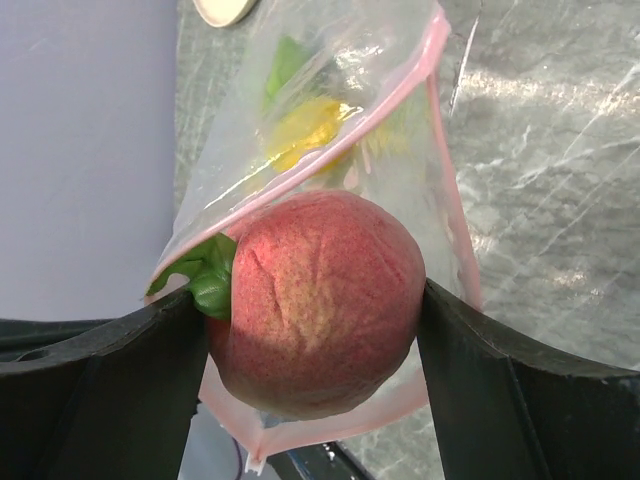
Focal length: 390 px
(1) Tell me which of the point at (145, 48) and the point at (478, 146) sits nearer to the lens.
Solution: Looks like the point at (478, 146).
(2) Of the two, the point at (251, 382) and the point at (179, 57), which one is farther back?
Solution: The point at (179, 57), it's more distant.
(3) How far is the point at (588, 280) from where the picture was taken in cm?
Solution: Depth: 21.3 cm.
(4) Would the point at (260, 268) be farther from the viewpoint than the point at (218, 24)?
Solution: no
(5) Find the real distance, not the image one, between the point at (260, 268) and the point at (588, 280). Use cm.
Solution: approx 19.2 cm
